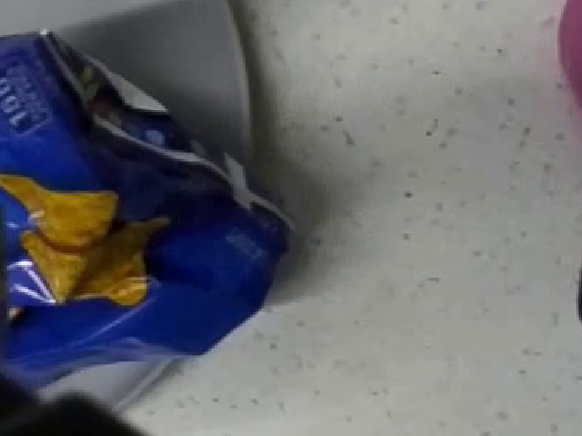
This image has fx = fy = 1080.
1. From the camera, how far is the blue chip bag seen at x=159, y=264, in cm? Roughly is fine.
Approximately 30cm
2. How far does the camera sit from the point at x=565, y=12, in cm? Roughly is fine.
Approximately 32cm
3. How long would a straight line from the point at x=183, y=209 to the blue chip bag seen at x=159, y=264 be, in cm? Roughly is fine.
Approximately 2cm
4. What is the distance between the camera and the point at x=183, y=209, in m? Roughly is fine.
Approximately 0.29m
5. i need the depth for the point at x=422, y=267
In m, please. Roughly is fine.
Approximately 0.36m
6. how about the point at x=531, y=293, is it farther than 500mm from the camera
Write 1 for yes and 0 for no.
0
